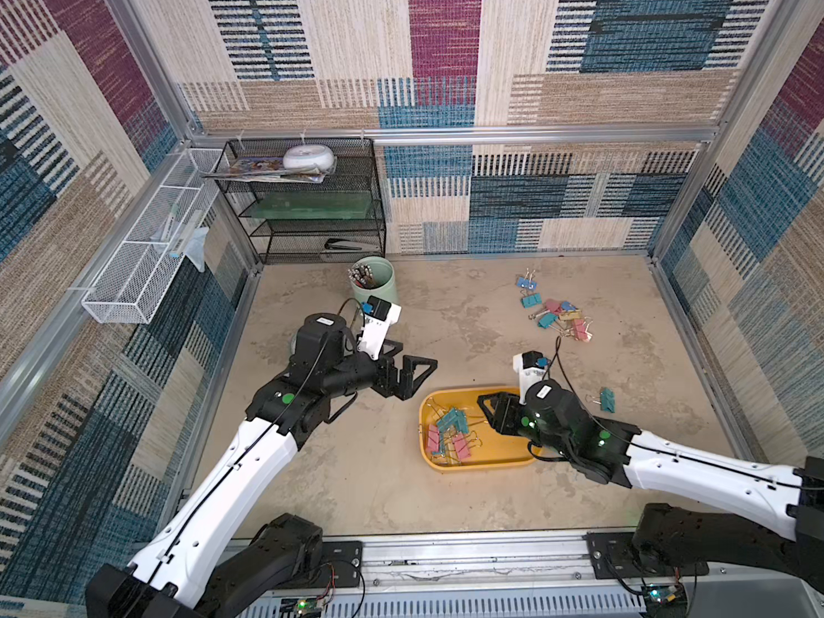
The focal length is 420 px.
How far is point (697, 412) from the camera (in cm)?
93.4
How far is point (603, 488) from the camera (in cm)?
83.4
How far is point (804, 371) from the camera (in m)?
0.774
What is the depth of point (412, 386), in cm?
65.9
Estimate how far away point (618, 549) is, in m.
0.756
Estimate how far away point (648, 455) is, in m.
0.545
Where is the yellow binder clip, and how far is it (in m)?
(452, 457), 0.847 m
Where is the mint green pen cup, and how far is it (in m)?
(383, 287), 0.963 m
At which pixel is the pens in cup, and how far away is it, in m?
(361, 274), 0.954 m
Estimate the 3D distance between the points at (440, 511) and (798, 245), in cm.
83.1
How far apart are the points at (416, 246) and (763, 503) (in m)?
0.969
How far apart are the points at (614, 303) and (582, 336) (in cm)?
16.3
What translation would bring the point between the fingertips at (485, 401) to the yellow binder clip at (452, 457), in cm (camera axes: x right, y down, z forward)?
-6.2, 12.4, 4.1
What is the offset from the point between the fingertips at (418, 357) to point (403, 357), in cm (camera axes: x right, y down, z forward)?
-1.8, -1.3, -9.3
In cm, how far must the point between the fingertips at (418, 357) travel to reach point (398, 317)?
10.3
